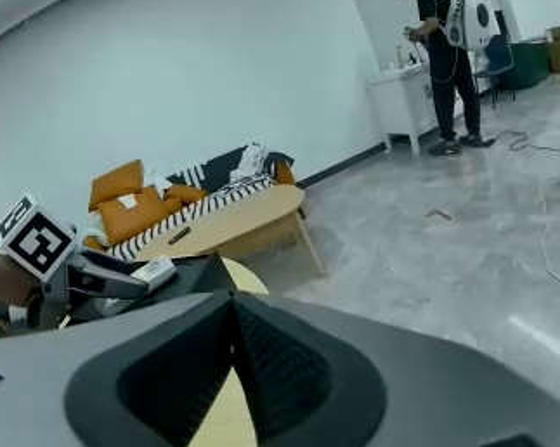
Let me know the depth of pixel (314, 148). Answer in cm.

Roughly 259.6 cm from the viewpoint.

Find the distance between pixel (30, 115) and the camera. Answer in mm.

1655 mm from the camera.

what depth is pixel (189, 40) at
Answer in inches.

Roughly 74.5 in from the viewpoint.

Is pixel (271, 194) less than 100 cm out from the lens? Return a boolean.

False

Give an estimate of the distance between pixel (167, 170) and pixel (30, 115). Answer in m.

roughly 1.512 m

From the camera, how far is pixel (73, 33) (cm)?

Somewhere near 152.4 cm.

